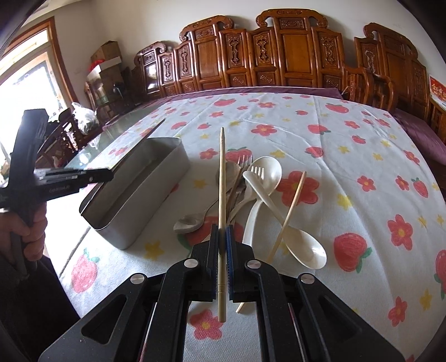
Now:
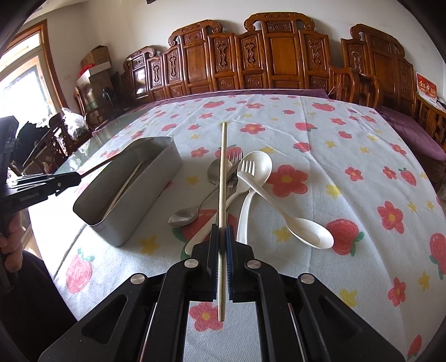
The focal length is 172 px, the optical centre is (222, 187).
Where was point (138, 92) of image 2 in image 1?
[149, 87]
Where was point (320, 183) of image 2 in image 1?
[332, 192]
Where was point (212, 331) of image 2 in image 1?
[211, 340]
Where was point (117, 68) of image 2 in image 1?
[128, 63]
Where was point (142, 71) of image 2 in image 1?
[153, 66]
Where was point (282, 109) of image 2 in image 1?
[295, 110]
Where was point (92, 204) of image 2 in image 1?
[98, 205]
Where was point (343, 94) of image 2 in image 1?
[357, 94]
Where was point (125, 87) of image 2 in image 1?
[136, 82]
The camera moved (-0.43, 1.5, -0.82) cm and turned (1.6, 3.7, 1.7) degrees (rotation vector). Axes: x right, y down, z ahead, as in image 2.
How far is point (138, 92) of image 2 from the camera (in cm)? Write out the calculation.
Same point in image 1: (149, 87)
Lens distortion: too large to triangulate
Depth by eye ≈ 150.7 cm
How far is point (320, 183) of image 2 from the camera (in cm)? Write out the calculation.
Same point in image 1: (332, 192)
Lens distortion: too large to triangulate
Depth by eye ≈ 22.4 cm
